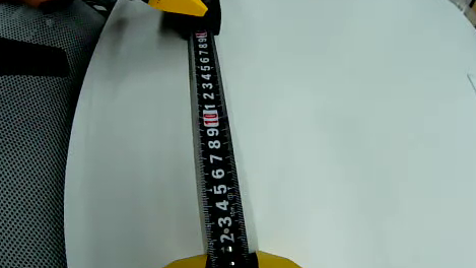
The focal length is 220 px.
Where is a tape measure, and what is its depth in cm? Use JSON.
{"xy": [219, 193], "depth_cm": 12.2}
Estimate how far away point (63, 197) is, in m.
0.15
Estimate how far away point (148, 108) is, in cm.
17.0
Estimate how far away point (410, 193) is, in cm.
13.1
